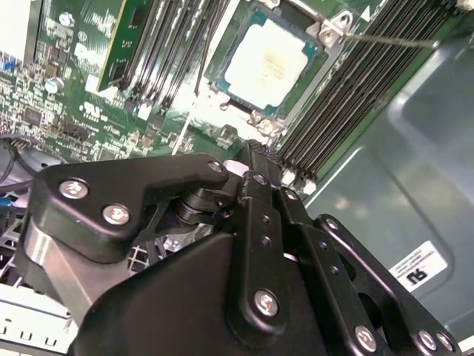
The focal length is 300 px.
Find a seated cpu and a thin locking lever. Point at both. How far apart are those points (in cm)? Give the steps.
Seated cpu: pixel (270, 63), depth ≈ 18.6 cm
Thin locking lever: pixel (385, 38), depth ≈ 18.2 cm
Gap in the image plane ≈ 7.3 cm
Depth gap = 18.6 − 18.2 = 0.4 cm
Straight-line distance = √(gap in the image plane² + depth gap²) = √(7.3² + 0.4²) = 7.3 cm
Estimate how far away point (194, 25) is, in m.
0.179
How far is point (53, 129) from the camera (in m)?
0.221
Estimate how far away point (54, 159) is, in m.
0.249
